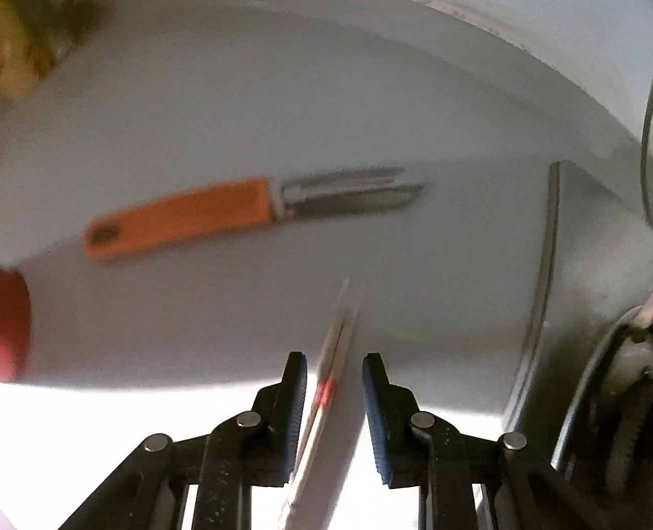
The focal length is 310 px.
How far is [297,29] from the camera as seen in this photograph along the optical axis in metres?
0.206

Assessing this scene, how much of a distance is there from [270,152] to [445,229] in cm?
12.3

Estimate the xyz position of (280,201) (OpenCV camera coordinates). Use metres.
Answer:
(-0.028, -0.039, 0.183)

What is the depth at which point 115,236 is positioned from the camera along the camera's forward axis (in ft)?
0.567

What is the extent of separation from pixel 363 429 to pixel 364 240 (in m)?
0.106

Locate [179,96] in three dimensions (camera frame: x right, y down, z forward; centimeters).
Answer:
(-12.3, -14.3, 21.0)

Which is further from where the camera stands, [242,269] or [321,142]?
[321,142]

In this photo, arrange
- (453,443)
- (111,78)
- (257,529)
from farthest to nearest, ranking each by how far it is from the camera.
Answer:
(111,78)
(257,529)
(453,443)

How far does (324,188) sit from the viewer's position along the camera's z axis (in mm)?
186

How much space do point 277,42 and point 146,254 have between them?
0.669 ft

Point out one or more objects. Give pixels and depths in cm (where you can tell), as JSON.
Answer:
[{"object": "steel blade", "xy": [346, 201], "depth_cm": 18.3}, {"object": "red band", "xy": [325, 393]}]

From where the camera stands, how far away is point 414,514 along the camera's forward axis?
0.425ft

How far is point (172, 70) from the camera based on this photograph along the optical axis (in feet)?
0.724

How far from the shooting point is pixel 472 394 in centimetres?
15.2

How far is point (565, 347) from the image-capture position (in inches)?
6.07

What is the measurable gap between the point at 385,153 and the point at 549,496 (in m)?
0.200

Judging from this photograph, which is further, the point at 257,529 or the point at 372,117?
the point at 372,117

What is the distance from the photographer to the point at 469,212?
0.185 m
